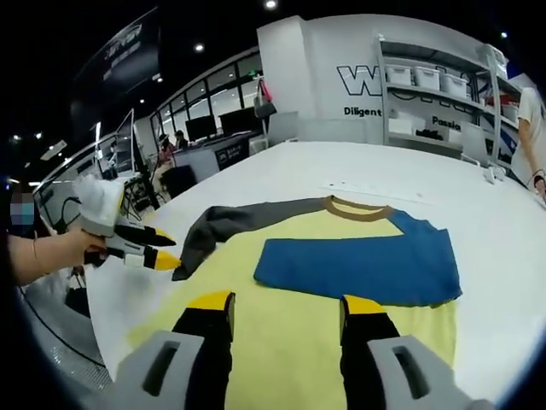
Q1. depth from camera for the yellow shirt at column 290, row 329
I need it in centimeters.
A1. 16 centimeters from the camera.

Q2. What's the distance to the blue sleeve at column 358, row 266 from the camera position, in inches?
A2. Somewhere near 8 inches.

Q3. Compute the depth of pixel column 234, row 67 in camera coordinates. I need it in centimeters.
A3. Roughly 281 centimeters.

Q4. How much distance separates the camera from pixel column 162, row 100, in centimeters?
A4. Depth: 381 centimeters.

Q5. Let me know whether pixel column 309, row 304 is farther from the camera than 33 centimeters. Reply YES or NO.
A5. NO

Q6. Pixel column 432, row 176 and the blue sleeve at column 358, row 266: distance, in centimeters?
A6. Looks like 48 centimeters.

